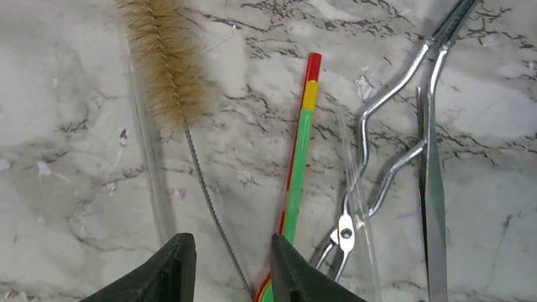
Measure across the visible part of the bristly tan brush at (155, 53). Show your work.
True span ≈ 2.8 cm
Opposite edges: (135, 60), (193, 42)
Apparent span = √((193 − 135)² + (60 − 42)²) = 61 px
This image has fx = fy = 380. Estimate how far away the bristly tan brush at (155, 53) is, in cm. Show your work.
Distance = focal length × true span ÷ apparent span = 380 × 2.8 ÷ 61 = 17.4 cm
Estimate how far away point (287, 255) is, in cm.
11.4
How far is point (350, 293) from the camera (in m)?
0.09
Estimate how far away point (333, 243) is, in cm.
19.0
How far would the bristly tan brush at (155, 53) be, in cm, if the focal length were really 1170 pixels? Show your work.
Distance = focal length × true span ÷ apparent span = 1170 × 2.8 ÷ 61 = 53.7 cm
